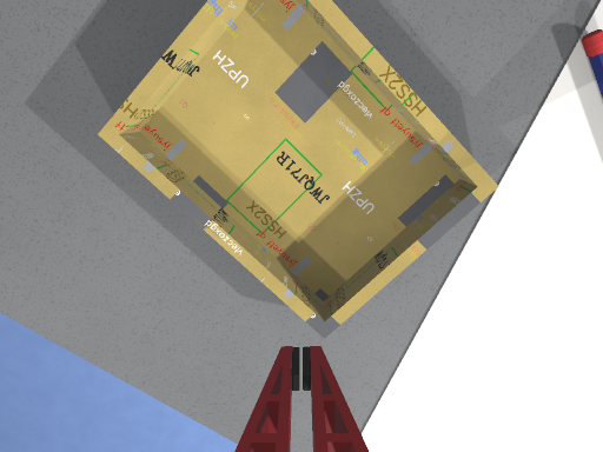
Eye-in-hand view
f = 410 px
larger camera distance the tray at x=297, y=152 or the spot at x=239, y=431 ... the spot at x=239, y=431
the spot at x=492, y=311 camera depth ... 26 centimeters
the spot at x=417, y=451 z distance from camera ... 29 centimeters
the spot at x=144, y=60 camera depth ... 22 centimeters
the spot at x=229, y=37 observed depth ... 21 centimeters
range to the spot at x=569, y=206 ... 24 centimeters
